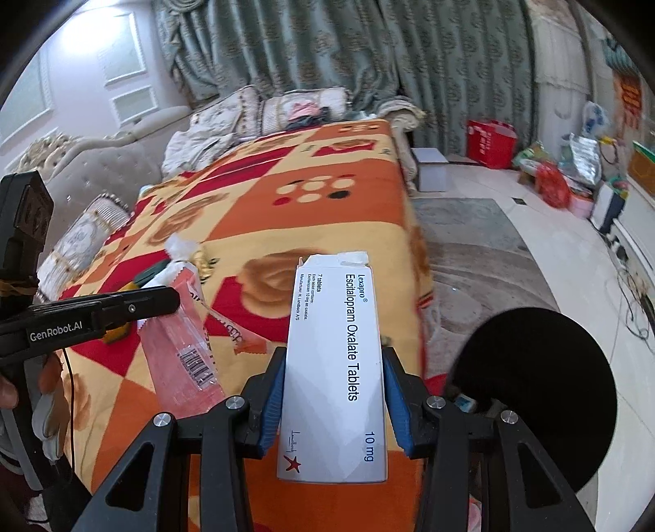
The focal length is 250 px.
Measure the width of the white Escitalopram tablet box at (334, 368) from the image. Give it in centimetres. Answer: 4.3 centimetres
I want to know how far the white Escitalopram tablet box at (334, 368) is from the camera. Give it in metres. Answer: 0.105 metres
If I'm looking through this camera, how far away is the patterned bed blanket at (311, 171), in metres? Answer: 0.505 metres
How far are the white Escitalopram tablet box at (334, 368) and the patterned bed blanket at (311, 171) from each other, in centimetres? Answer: 49.7 centimetres
